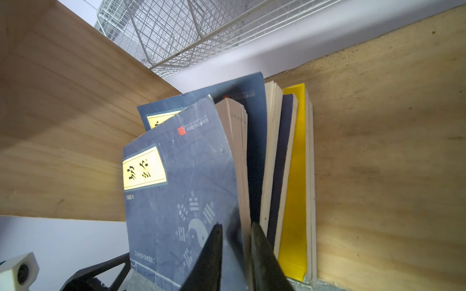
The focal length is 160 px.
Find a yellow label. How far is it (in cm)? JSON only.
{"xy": [143, 168], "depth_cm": 15.9}
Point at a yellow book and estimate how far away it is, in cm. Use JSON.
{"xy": [296, 253], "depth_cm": 11.1}
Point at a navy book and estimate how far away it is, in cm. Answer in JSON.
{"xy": [180, 178], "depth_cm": 12.7}
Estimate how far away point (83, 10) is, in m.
0.352
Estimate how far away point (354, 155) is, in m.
0.135
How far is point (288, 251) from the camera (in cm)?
11.4
